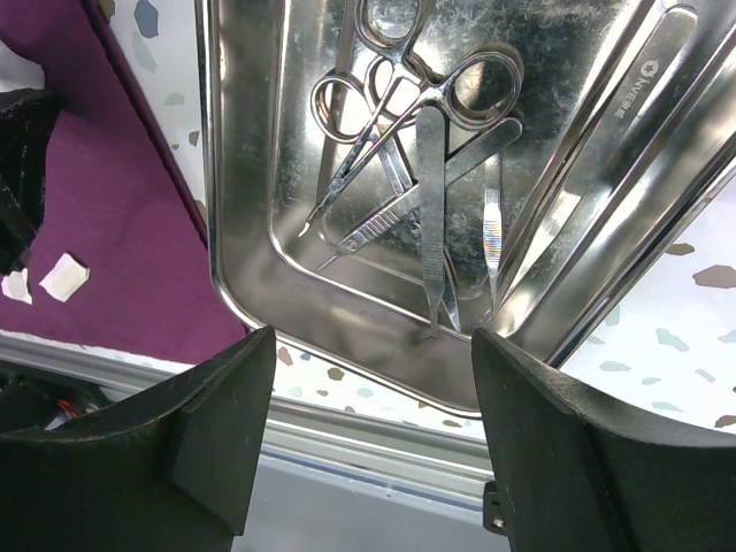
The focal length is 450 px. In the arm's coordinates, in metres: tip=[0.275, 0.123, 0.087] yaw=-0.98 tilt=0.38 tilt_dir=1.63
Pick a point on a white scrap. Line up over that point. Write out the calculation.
White scrap: pixel (67, 276)
Going straight down, the gripper lands at: (426, 227)
Error right in the image ≈ -0.281 m
Error up in the image ≈ -0.109 m
Image right, in the arm's axes = (cos(yaw), sin(yaw)) = (cos(-0.98), sin(-0.98)) = (0.557, -0.830)
Image up, in the arm's axes = (-sin(yaw), cos(yaw)) = (0.830, 0.557)
Move = error right × image right + error up × image up = -0.281 × (0.557, -0.830) + (-0.109) × (0.830, 0.557) = (-0.247, 0.173) m
Goal = tip + move = (0.275, 0.123) + (-0.247, 0.173) = (0.028, 0.296) m
Length of the move = √((-0.247)² + 0.173²) = 0.302 m
Lined up already (within 0.02 m)? 0.302 ≥ 0.02, so no
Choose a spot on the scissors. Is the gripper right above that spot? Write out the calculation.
Scissors: pixel (395, 51)
Going straight down, the gripper lands at: (426, 227)
Error right in the image ≈ -0.017 m
Error up in the image ≈ 0.070 m
Image right, in the arm's axes = (cos(yaw), sin(yaw)) = (cos(-0.98), sin(-0.98)) = (0.557, -0.830)
Image up, in the arm's axes = (-sin(yaw), cos(yaw)) = (0.830, 0.557)
Move = error right × image right + error up × image up = -0.017 × (0.557, -0.830) + 0.070 × (0.830, 0.557) = (0.049, 0.053) m
Goal = tip + move = (0.275, 0.123) + (0.049, 0.053) = (0.324, 0.176) m
Length of the move = √(0.049² + 0.053²) = 0.072 m
Lined up (within 0.02 m)? 0.072 ≥ 0.02, so no
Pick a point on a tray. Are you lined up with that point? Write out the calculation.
Tray: pixel (357, 313)
Going straight down, the gripper lands at: (426, 227)
Error right in the image ≈ -0.037 m
Error up in the image ≈ -0.067 m
Image right, in the arm's axes = (cos(yaw), sin(yaw)) = (cos(-0.98), sin(-0.98)) = (0.557, -0.830)
Image up, in the arm's axes = (-sin(yaw), cos(yaw)) = (0.830, 0.557)
Move = error right × image right + error up × image up = -0.037 × (0.557, -0.830) + (-0.067) × (0.830, 0.557) = (-0.076, -0.007) m
Goal = tip + move = (0.275, 0.123) + (-0.076, -0.007) = (0.199, 0.116) m
Length of the move = √((-0.076)² + (-0.007)²) = 0.076 m
Lined up (within 0.02 m)? 0.076 ≥ 0.02, so no
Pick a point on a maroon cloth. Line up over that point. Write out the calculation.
Maroon cloth: pixel (119, 213)
Going straight down, the gripper lands at: (426, 227)
Error right in the image ≈ -0.195 m
Error up in the image ≈ -0.034 m (measured parallel to the ground, though from here the point appears above the landing spot)
Image right, in the arm's axes = (cos(yaw), sin(yaw)) = (cos(-0.98), sin(-0.98)) = (0.557, -0.830)
Image up, in the arm's axes = (-sin(yaw), cos(yaw)) = (0.830, 0.557)
Move = error right × image right + error up × image up = -0.195 × (0.557, -0.830) + (-0.034) × (0.830, 0.557) = (-0.137, 0.143) m
Goal = tip + move = (0.275, 0.123) + (-0.137, 0.143) = (0.138, 0.266) m
Length of the move = √((-0.137)² + 0.143²) = 0.198 m
Lined up already (within 0.02 m)? 0.198 ≥ 0.02, so no
